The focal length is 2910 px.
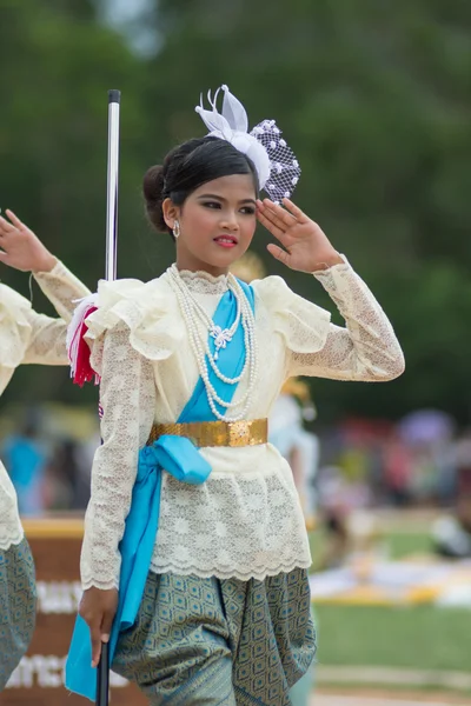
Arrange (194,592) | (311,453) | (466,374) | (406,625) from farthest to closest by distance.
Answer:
(466,374) → (406,625) → (311,453) → (194,592)

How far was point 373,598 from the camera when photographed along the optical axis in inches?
968

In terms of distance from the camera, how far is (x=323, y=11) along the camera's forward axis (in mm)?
68527

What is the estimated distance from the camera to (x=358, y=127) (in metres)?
62.8

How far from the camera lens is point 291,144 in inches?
2374

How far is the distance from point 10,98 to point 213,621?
43470mm

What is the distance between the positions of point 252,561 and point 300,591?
366 millimetres

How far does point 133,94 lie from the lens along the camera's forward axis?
2118 inches

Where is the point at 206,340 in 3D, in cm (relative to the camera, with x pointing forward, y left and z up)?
(815, 8, 3)

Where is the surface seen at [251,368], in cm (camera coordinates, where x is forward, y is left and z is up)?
(820, -4, -4)

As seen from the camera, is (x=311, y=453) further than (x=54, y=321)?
Yes

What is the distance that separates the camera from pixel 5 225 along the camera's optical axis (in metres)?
9.75

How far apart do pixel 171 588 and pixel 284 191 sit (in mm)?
1450

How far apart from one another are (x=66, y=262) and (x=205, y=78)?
10.3 meters

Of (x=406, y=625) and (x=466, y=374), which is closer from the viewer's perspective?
(x=406, y=625)

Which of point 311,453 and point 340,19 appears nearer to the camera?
point 311,453

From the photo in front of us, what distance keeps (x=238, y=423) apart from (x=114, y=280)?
0.58 metres

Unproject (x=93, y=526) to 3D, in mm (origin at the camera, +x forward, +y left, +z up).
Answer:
(7749, 377, -462)

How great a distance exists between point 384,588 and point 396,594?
0.77m

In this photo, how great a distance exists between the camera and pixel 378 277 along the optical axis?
63435 millimetres

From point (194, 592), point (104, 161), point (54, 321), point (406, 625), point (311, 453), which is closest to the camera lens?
point (194, 592)

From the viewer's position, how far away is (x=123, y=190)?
46.8 metres

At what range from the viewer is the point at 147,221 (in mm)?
8957
